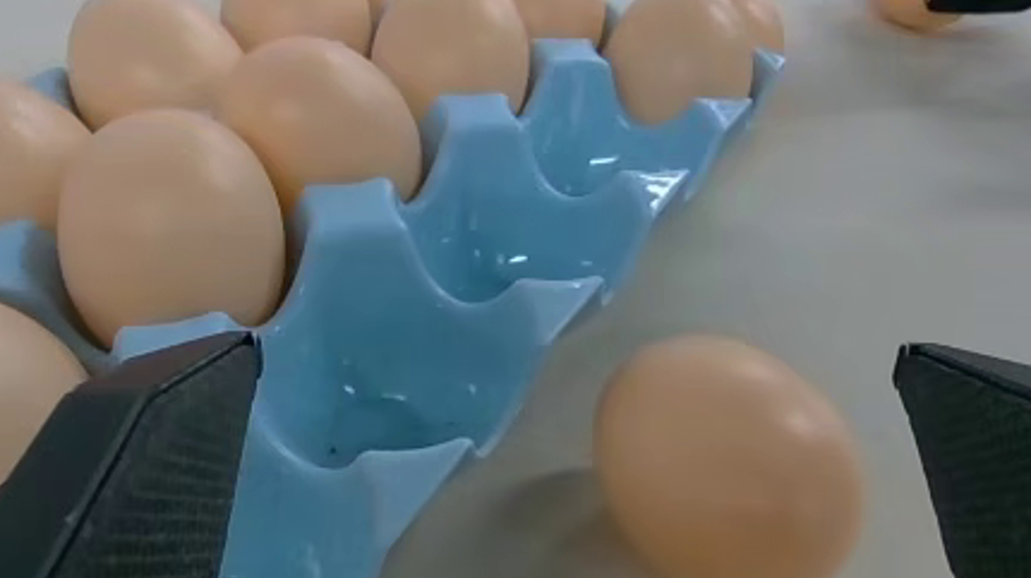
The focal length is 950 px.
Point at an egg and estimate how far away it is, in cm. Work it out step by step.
Position in the image: (725, 461)
Opposite edges: (623, 366), (831, 575)
Size in pixels = sqrt((831 - 623)**2 + (575 - 366)**2) = 295 px
True size ~ 4.4 cm
Distance from the camera = focal length * true size / size in pixels = 950 * 4.4 / 295 = 14.2 cm
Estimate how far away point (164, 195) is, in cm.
15.4
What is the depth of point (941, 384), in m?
0.095
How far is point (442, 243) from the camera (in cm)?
19.4
